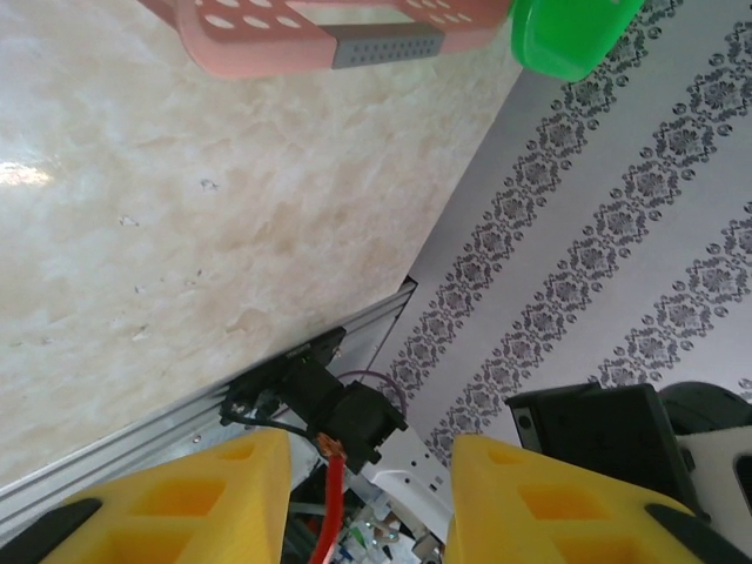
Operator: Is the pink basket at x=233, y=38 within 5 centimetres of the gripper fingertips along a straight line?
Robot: no
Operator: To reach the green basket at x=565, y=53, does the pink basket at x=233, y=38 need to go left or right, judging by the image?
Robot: right
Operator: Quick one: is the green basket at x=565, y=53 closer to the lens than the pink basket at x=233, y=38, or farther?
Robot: farther
